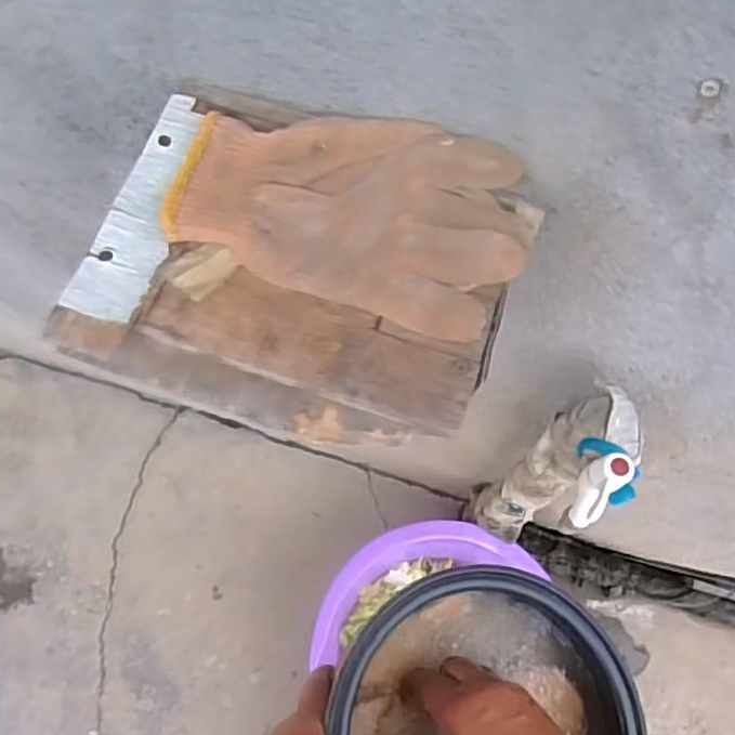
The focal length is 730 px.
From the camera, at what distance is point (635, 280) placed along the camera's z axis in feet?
1.653

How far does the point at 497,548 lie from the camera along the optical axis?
1077 mm

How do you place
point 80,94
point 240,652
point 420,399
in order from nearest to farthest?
point 420,399, point 80,94, point 240,652

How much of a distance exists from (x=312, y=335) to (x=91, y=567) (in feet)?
3.196

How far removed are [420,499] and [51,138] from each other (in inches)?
33.64

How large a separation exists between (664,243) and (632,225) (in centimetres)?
2.5

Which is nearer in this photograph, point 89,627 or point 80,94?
point 80,94

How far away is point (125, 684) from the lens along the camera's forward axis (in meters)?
1.153

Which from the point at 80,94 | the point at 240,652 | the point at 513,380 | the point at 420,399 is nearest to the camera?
the point at 420,399

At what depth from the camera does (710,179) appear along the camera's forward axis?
39.4 centimetres

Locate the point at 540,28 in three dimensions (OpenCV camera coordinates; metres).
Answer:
(0.083, -0.162, 0.347)

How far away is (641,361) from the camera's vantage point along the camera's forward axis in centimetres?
61.0

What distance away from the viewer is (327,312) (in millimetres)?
408

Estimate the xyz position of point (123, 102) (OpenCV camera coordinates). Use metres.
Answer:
(-0.171, -0.186, 0.509)

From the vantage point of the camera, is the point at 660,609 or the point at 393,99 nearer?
the point at 393,99

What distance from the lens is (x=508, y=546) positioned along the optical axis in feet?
3.525

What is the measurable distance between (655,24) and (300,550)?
105.7 cm

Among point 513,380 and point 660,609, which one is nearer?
point 513,380

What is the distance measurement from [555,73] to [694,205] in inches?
4.65

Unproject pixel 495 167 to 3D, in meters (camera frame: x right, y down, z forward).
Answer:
(0.076, -0.119, 0.430)

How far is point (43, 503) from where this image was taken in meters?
1.233

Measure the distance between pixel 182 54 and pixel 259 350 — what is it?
7.66 inches

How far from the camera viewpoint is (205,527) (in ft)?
4.051
